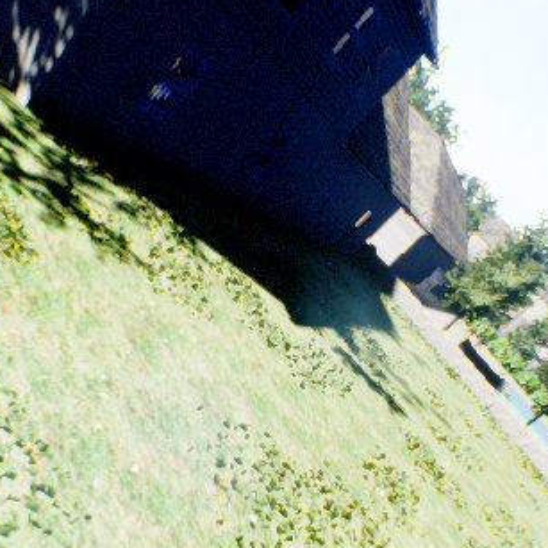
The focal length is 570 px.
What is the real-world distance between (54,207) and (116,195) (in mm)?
2335

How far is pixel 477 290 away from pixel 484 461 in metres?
12.2

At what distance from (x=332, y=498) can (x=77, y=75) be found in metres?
8.56

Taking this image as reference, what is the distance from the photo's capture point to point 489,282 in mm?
29041

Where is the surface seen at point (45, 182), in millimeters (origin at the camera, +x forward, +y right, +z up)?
(9123, -3430, 1277)

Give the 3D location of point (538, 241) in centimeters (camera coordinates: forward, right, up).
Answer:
(2869, 1310, 139)

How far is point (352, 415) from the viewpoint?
11.8 metres

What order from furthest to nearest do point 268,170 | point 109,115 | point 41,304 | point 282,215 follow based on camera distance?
point 282,215 > point 268,170 > point 109,115 > point 41,304

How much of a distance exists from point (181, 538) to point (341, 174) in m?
17.2

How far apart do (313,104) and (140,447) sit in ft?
41.6

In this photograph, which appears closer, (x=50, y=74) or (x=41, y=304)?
(x=41, y=304)

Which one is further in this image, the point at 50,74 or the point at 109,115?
the point at 109,115

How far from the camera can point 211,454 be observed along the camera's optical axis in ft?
22.2

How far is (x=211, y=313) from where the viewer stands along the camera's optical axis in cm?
1015

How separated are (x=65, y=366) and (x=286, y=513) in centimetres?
323

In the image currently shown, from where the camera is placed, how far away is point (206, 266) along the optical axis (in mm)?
11750

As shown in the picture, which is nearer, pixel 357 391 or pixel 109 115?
pixel 109 115

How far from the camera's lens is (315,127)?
57.7 feet

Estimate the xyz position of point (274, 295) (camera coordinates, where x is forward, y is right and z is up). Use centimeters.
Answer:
(1388, 2, -61)

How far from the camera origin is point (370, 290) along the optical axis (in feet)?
85.6

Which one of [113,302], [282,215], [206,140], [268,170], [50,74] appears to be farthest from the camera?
[282,215]

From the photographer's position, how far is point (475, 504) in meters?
13.8

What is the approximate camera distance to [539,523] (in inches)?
701
